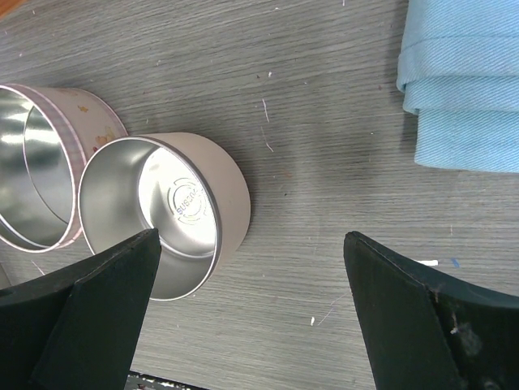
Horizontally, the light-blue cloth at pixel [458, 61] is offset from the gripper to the right.
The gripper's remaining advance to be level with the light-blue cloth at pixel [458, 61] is 6 cm.
